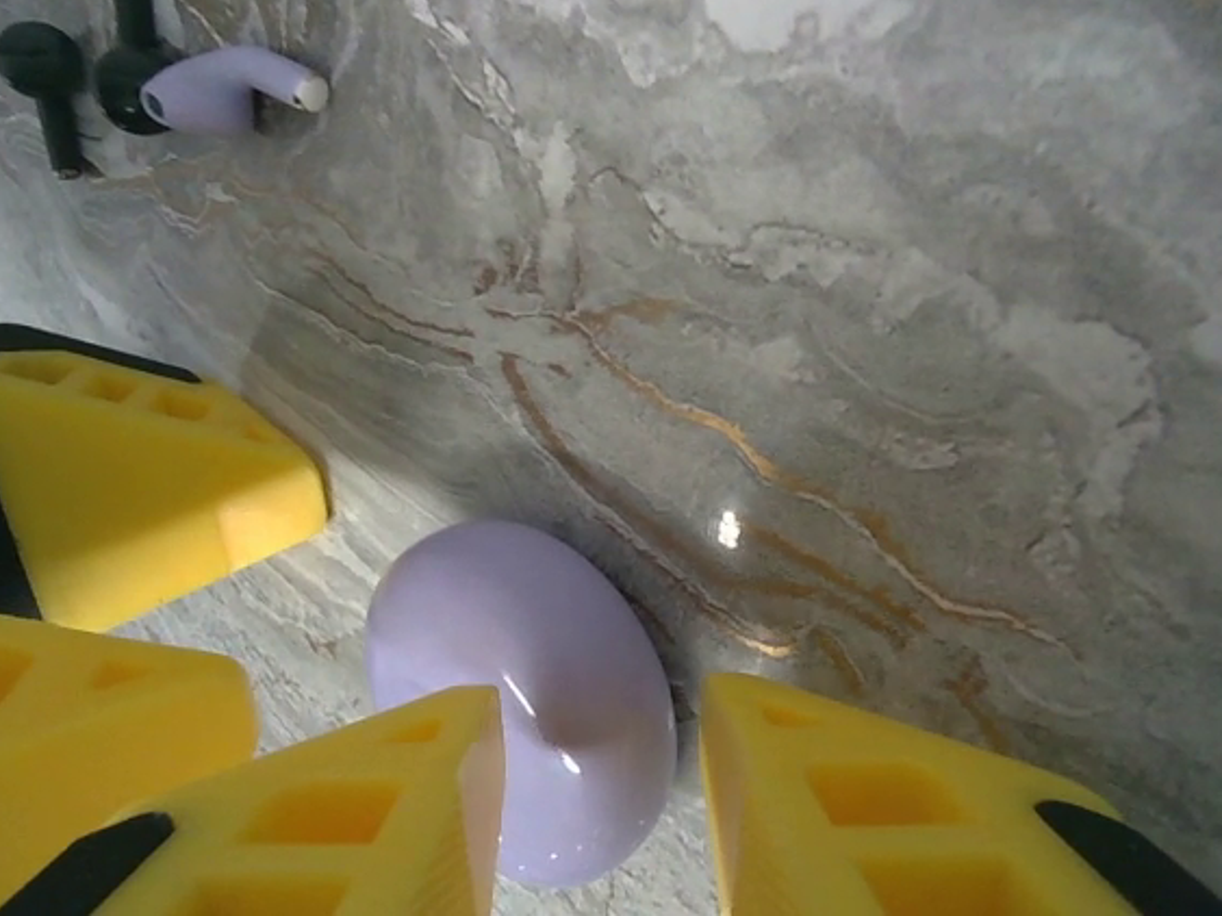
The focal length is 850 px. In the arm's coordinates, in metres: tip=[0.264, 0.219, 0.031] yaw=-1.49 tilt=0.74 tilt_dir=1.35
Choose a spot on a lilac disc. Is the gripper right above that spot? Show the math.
Lilac disc: at (489, 602)
Going straight down, the gripper lands at: (621, 702)
Error right in the picture ~ -0.018 m
Error up in the picture ~ 0.008 m
Picture right, in the arm's axes = (cos(yaw), sin(yaw)) = (cos(-1.49), sin(-1.49)) = (0.081, -0.997)
Picture up, in the arm's axes = (-sin(yaw), cos(yaw)) = (0.997, 0.081)
Move = error right * picture right + error up * picture up = -0.018 * (0.081, -0.997) + 0.008 * (0.997, 0.081) = (0.007, 0.019) m
New position = tip + move = (0.264, 0.219) + (0.007, 0.019) = (0.271, 0.238) m
Length of the move = sqrt(0.007**2 + 0.019**2) = 0.02025 m
Lined up (within 0.02 m)? 0.02025 >= 0.02, so no
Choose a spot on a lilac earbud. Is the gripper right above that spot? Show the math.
Lilac earbud: at (205, 92)
Going straight down, the gripper lands at: (621, 702)
Error right in the picture ~ -0.083 m
Error up in the picture ~ 0.073 m
Picture right, in the arm's axes = (cos(yaw), sin(yaw)) = (cos(-1.49), sin(-1.49)) = (0.081, -0.997)
Picture up, in the arm's axes = (-sin(yaw), cos(yaw)) = (0.997, 0.081)
Move = error right * picture right + error up * picture up = -0.083 * (0.081, -0.997) + 0.073 * (0.997, 0.081) = (0.066, 0.089) m
New position = tip + move = (0.264, 0.219) + (0.066, 0.089) = (0.330, 0.308) m
Length of the move = sqrt(0.066**2 + 0.089**2) = 0.111 m
Lined up (within 0.02 m)? 0.111 >= 0.02, so no
